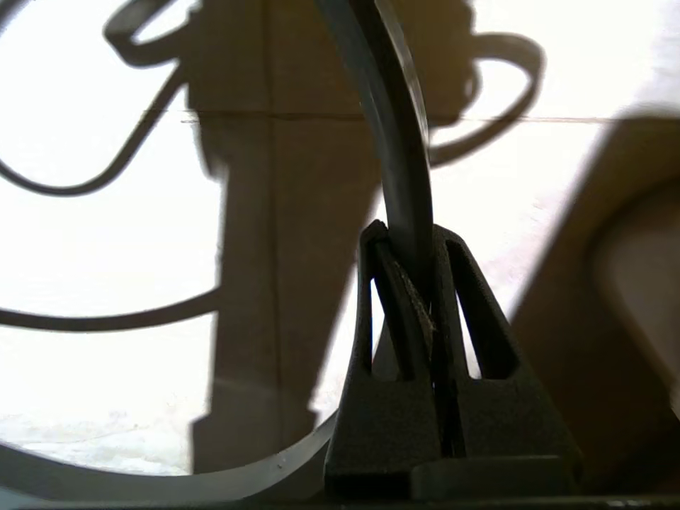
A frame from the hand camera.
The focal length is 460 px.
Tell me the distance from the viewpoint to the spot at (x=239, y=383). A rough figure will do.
33 centimetres.
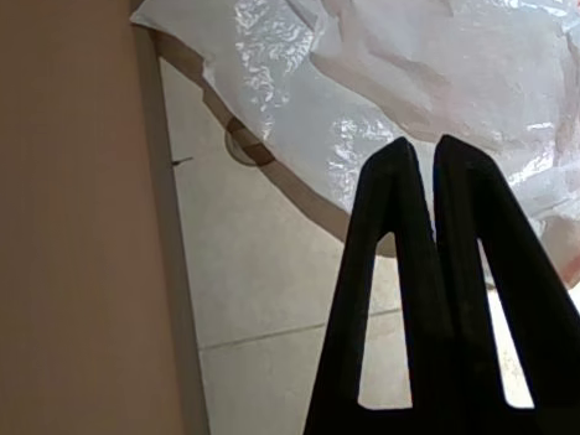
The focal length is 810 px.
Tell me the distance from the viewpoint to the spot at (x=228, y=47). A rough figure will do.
70 centimetres.
